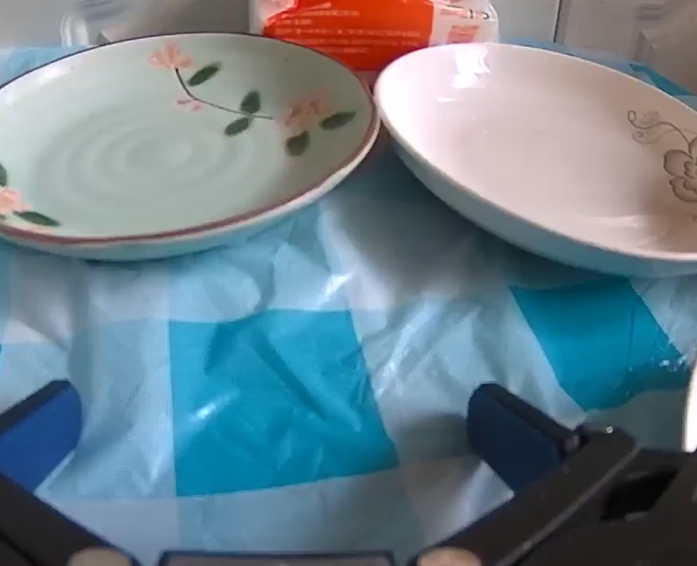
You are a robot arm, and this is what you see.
Q: Say which is more distant from the camera: the point at (363, 134) or the point at (144, 480).
A: the point at (363, 134)
Q: How far apart, point to point, are the point at (453, 511) and the blue-checked tablecloth seen at (281, 410)?
A: 4.9 centimeters
Q: How far away from the viewer does the point at (514, 401) sit?
A: 11.3 centimeters
Q: How much further away from here is the point at (545, 40) than the green flowered plate seen at (153, 148)?
A: 14.0 centimeters
